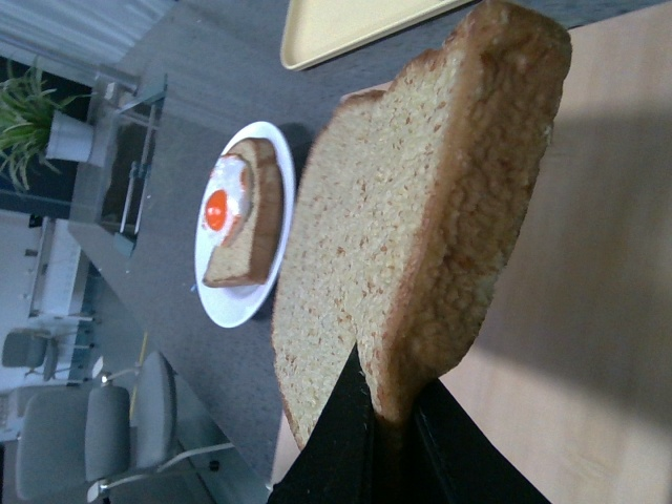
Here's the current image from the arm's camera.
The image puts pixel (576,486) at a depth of 154 mm.
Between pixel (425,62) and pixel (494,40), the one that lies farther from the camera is pixel (425,62).
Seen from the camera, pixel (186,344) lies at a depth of 584 mm.
